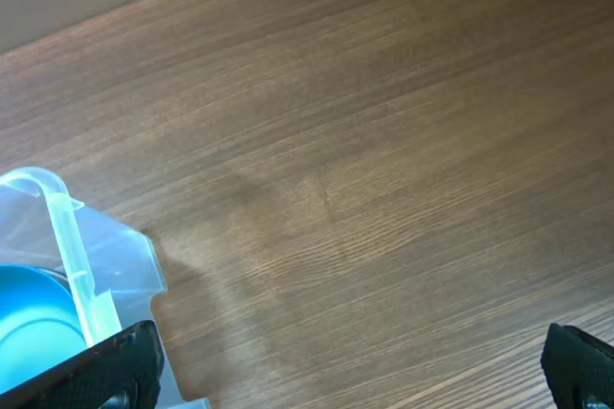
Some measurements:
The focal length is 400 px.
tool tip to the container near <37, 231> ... 33.6 cm.
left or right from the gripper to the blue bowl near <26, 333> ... Left.
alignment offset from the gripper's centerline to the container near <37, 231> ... 25.7 cm left; 8.5 cm down.
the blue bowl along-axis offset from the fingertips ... 18.5 cm.
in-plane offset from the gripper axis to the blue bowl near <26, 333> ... 28.7 cm left; 17.6 cm down.
